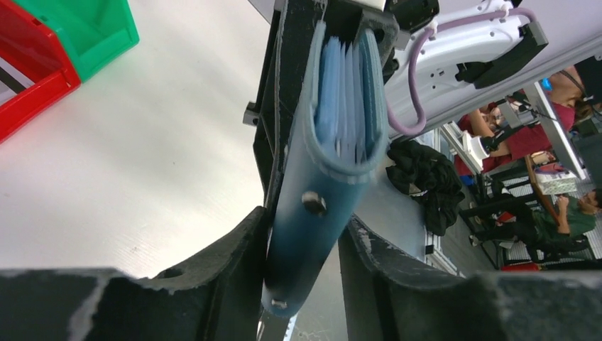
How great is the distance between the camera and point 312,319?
0.53 meters

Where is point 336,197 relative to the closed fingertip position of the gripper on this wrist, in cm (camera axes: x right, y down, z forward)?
(0.9, -1.2, -7.7)

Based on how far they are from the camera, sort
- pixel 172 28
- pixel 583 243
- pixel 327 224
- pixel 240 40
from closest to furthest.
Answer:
pixel 327 224 < pixel 172 28 < pixel 240 40 < pixel 583 243

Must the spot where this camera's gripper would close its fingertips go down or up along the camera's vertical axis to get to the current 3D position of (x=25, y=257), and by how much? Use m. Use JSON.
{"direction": "down", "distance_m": 0.070}

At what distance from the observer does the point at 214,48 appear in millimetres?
601

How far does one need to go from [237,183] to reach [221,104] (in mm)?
154

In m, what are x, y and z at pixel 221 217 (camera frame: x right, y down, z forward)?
(-0.133, 0.073, 0.481)

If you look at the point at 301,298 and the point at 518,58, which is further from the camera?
the point at 518,58

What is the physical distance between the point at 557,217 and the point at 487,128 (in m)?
2.57

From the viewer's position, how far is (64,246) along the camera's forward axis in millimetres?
336

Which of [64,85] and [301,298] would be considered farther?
[64,85]

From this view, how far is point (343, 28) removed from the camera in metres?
0.17

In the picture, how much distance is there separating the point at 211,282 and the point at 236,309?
0.02m

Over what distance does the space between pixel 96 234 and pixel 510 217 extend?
4495mm

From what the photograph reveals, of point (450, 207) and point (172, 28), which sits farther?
point (450, 207)

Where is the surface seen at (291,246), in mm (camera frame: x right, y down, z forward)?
(-5, 23, 96)

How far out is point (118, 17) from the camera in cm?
42.7

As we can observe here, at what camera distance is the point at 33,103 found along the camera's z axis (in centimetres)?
33.2

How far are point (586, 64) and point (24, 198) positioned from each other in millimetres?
1224

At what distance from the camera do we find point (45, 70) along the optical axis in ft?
1.21

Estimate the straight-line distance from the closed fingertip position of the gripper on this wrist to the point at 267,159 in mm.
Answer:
58

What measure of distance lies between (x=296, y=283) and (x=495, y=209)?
14.174 feet

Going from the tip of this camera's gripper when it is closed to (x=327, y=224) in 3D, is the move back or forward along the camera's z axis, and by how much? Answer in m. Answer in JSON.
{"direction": "back", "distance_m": 0.068}

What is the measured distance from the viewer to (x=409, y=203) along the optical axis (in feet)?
3.04

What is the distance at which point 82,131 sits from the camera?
38.9 cm

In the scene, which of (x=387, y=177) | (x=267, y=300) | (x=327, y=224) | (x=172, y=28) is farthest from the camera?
(x=387, y=177)

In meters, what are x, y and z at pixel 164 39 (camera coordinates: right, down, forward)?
(-0.245, -0.228, 0.526)
